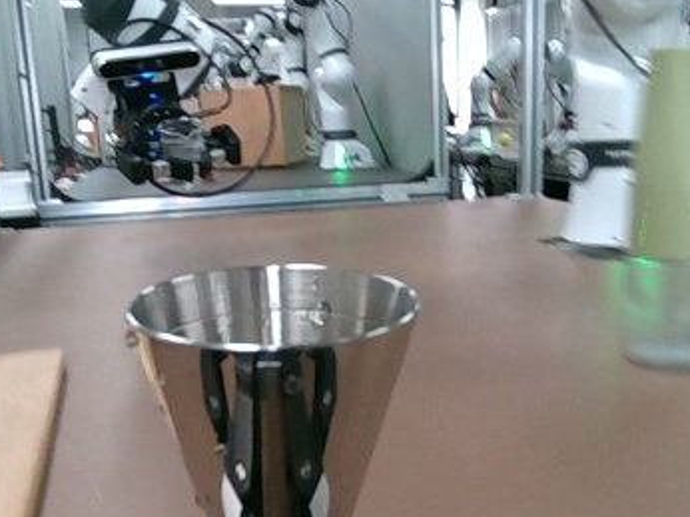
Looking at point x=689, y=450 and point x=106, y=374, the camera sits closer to point x=689, y=450.
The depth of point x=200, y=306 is 15.1 cm.
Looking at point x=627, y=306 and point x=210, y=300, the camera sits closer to point x=210, y=300.
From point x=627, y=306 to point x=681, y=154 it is 12.4 cm.
